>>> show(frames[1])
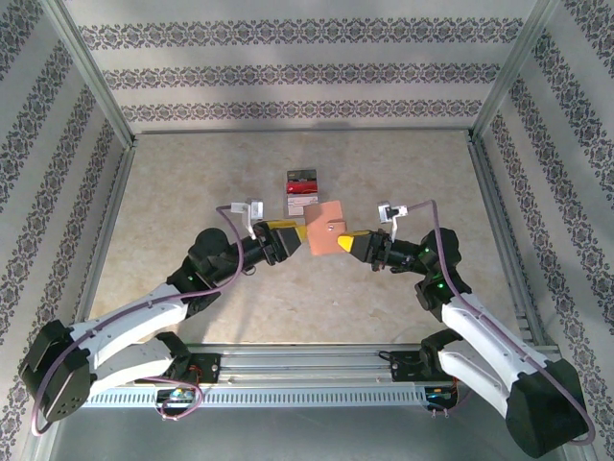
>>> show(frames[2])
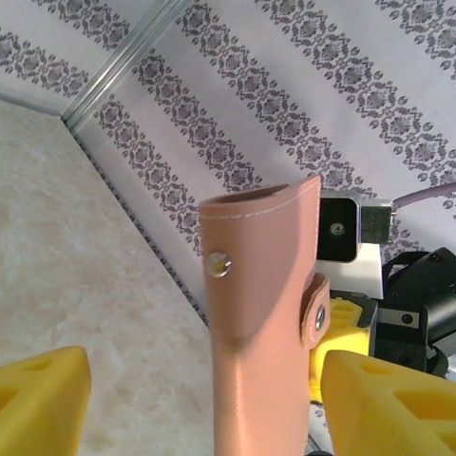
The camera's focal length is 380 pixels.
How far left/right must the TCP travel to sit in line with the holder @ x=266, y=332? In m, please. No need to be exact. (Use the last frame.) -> 0.02 m right
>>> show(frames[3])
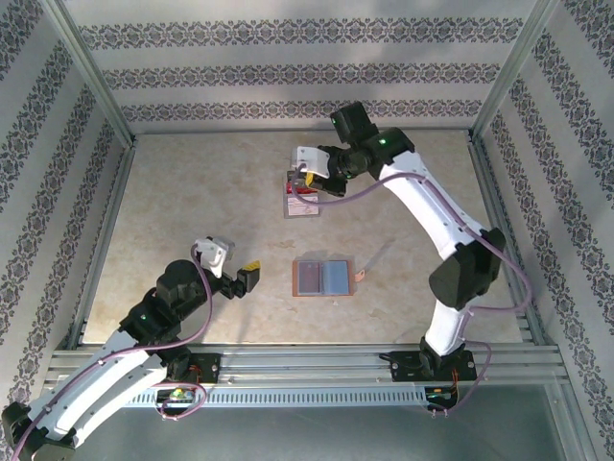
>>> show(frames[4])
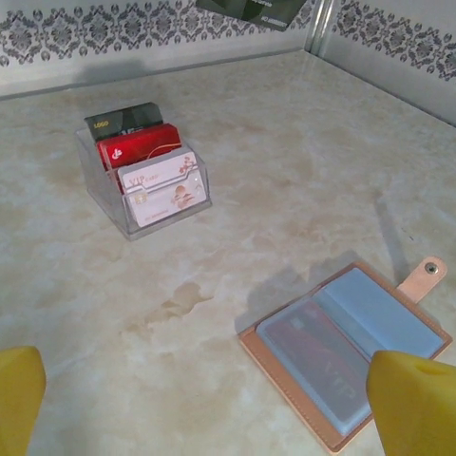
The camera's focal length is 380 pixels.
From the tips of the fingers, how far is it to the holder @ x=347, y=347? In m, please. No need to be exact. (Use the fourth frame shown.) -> 0.24 m
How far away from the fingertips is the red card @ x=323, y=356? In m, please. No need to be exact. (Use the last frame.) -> 0.23 m
